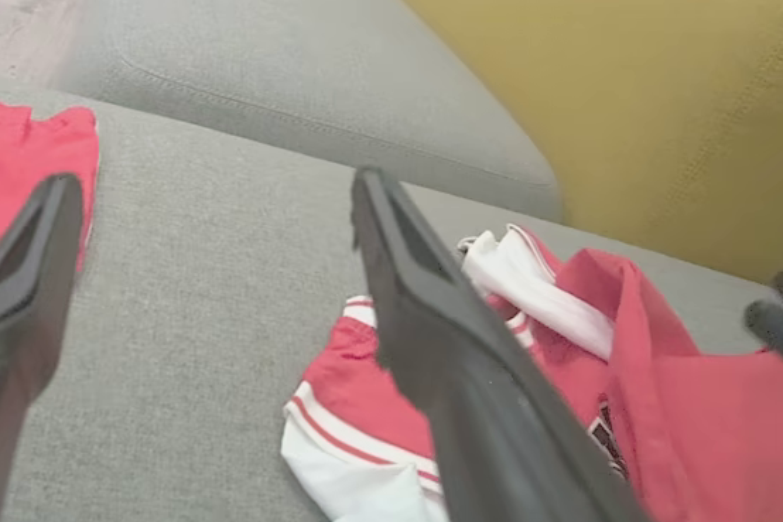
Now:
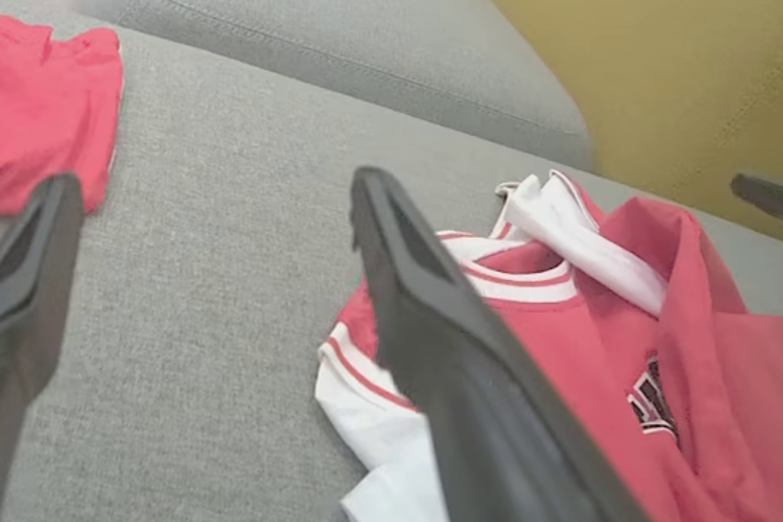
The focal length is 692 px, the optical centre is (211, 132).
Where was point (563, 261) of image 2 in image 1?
[519, 311]
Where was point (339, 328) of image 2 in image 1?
[304, 387]
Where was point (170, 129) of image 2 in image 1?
[144, 201]
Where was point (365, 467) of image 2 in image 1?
[328, 519]
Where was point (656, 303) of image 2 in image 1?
[606, 348]
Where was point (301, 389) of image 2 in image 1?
[268, 447]
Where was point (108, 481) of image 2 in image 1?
out of view
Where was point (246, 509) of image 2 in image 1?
out of view
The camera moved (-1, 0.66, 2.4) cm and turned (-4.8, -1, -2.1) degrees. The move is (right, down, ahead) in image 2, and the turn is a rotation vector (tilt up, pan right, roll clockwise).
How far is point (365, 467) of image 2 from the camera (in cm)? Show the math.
Match in image 1: (328, 519)
Lens distortion: small
Corrected for the turn = (328, 519) rotated by (4.8, 1, 2.1) degrees = (323, 451)
Parallax in x = 323 - 365 = -42 px
Pixels from centre = 323 - 211 = 112 px
Depth = (focal length * move right - pixels from centre * move ahead) / parallax = (692 * (-1) - 112 * 2.4) / (-42) = (-692 - 268.8) / (-42) = -960.8 / (-42) = 22.9 cm
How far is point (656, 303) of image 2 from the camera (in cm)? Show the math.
Match in image 1: (606, 348)
Lens distortion: too large to triangulate
Depth by eye ≈ 30.5 cm
